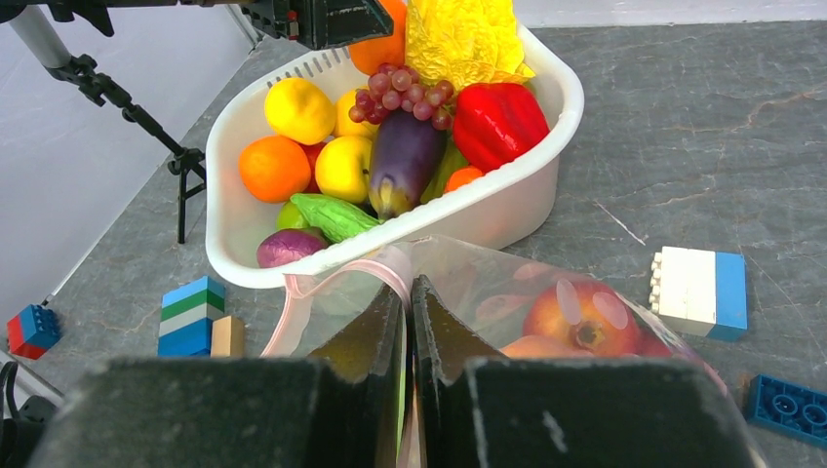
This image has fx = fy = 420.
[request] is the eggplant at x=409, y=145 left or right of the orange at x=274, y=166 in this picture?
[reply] right
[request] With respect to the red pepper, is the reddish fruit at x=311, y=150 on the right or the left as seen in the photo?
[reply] left
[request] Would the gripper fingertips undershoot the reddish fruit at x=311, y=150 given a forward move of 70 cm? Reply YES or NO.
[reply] NO
